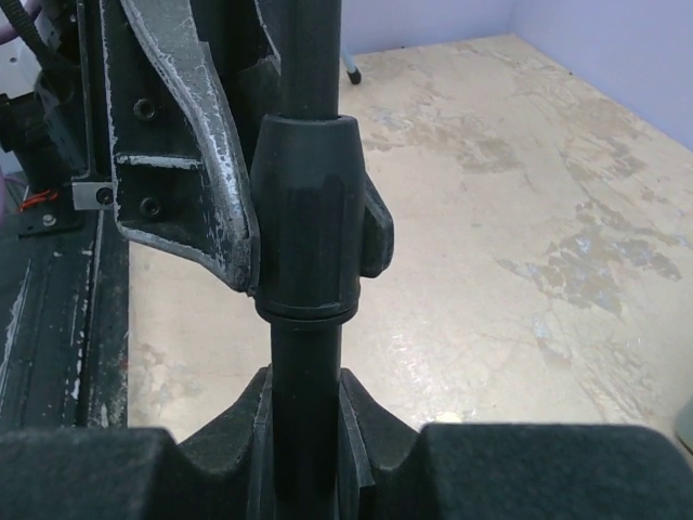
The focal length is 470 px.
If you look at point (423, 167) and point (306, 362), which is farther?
point (423, 167)

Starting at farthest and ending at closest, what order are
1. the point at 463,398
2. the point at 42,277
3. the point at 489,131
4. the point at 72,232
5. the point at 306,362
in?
the point at 489,131 > the point at 72,232 > the point at 42,277 > the point at 463,398 > the point at 306,362

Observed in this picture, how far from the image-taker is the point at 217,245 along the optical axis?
0.350ft

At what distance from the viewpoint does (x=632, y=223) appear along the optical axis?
0.53m

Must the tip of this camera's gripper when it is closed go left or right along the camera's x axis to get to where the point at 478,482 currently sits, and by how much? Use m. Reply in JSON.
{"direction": "right", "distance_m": 0.022}

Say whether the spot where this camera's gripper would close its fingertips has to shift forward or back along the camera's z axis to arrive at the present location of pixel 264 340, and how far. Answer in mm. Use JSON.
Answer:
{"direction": "forward", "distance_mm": 268}

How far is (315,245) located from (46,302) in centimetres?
44.2

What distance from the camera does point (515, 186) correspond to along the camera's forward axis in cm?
57.3

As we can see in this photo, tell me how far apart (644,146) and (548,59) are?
27.9cm

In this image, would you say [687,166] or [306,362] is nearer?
[306,362]

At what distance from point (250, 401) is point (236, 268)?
32 millimetres

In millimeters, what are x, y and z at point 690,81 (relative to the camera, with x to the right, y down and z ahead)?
(434, -226, 625)

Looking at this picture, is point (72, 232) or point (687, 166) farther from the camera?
point (687, 166)

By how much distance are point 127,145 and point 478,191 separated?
48.8cm

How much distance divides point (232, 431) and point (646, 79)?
2.588ft

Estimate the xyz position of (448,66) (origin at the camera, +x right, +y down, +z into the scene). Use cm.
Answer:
(17.1, -32.7, 81.0)

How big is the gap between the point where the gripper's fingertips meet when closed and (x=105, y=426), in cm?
29.3

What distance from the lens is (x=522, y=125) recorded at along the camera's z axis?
26.55 inches

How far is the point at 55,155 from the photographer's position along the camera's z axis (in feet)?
1.67

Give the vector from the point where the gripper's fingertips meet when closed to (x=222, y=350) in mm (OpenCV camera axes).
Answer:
(-97, 42, 259)

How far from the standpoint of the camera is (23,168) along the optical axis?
50.9cm

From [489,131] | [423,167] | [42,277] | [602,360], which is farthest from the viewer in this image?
[489,131]

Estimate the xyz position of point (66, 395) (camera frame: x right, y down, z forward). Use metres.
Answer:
(-0.230, 0.112, 0.366)

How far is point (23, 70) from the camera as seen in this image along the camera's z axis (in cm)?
42.2

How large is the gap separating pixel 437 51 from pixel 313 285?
863mm

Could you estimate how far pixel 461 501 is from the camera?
0.03m

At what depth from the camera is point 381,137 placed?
652 mm
